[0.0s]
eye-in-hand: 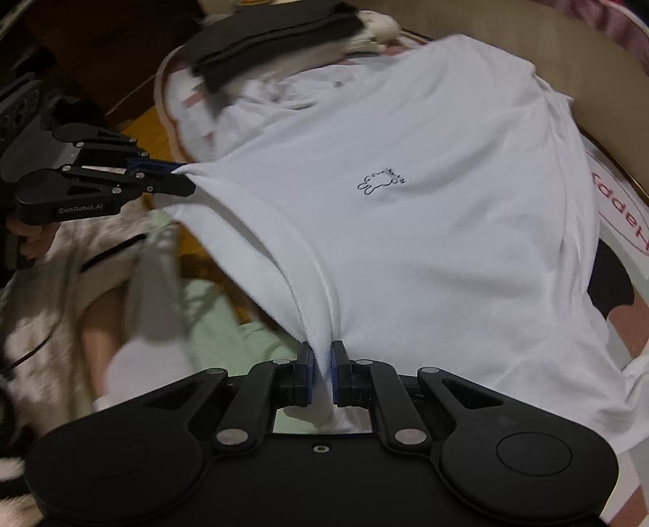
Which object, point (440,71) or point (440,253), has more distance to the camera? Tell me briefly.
Looks like point (440,71).

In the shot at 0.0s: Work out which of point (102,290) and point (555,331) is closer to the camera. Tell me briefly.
point (555,331)

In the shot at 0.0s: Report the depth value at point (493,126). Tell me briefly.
Estimated at 33 centimetres.

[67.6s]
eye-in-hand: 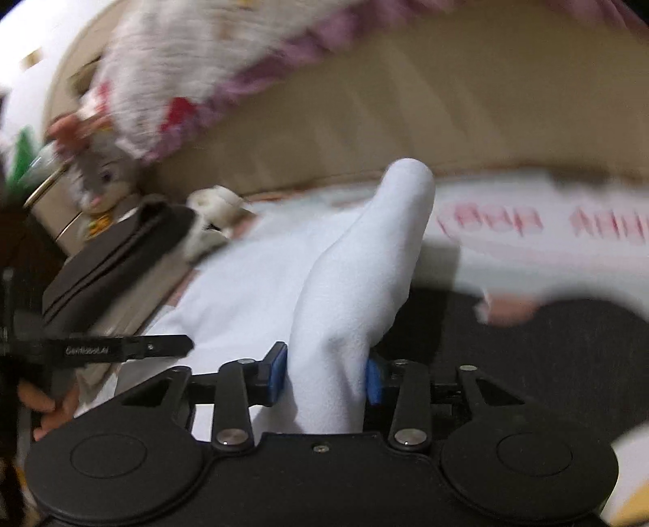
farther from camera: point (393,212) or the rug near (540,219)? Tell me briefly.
Looks like the rug near (540,219).

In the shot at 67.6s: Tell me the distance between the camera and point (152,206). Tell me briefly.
Close to 42 centimetres.

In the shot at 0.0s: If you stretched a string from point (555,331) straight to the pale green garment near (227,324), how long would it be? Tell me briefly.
Looks like 32 centimetres.

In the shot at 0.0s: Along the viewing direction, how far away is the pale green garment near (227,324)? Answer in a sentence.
Its depth is about 30 centimetres.

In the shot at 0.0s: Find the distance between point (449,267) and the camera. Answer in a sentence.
I'd say 28 centimetres.

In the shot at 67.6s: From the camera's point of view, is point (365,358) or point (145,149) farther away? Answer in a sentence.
Point (145,149) lies farther out.

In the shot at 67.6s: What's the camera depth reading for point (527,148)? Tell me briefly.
Estimated at 25 centimetres.

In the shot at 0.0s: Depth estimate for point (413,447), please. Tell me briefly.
Close to 5 centimetres.

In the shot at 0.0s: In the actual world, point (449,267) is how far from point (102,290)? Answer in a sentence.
They're about 40 centimetres apart.

